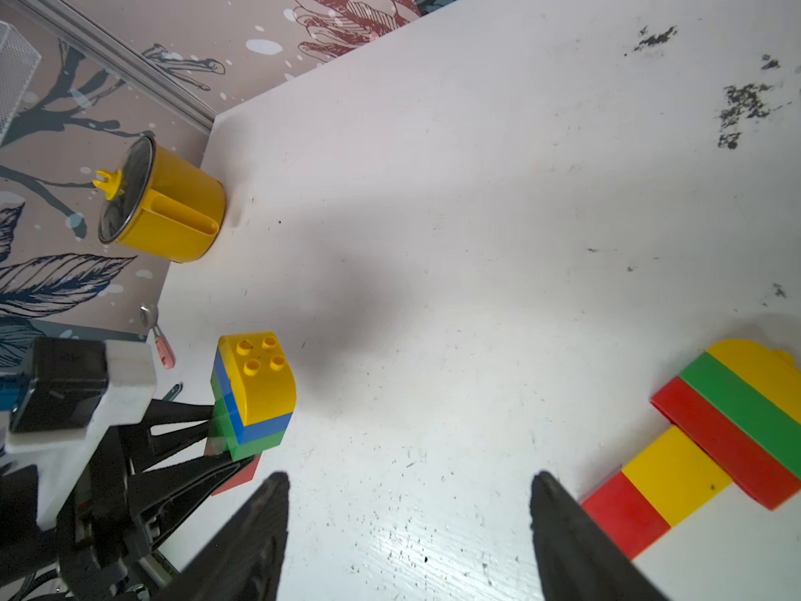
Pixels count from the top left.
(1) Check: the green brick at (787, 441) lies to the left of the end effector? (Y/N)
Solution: N
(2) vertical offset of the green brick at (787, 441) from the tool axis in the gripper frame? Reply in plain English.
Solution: In the end effector's frame, the vertical correction needed to align with the green brick at (787, 441) is 4 cm down.
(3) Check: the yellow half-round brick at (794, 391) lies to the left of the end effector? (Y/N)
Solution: N
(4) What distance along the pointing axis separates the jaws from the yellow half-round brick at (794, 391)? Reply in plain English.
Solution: Projected onto the approach axis, the distance from the fingertips to the yellow half-round brick at (794, 391) comes to 7 cm.
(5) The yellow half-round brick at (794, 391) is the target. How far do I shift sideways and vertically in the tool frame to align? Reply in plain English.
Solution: The sideways and vertical offset from the gripper's axis to the yellow half-round brick at (794, 391) is 19 cm to the right and 3 cm down.
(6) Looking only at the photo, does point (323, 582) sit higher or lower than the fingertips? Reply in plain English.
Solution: In the photo, point (323, 582) appears lower than the fingertips.
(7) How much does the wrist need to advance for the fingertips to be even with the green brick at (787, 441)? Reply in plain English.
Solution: The along-axis distance from the fingertips to the green brick at (787, 441) works out to 6 cm.
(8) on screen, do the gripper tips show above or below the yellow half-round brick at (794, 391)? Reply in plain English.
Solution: In the image, the gripper tips are below the yellow half-round brick at (794, 391).
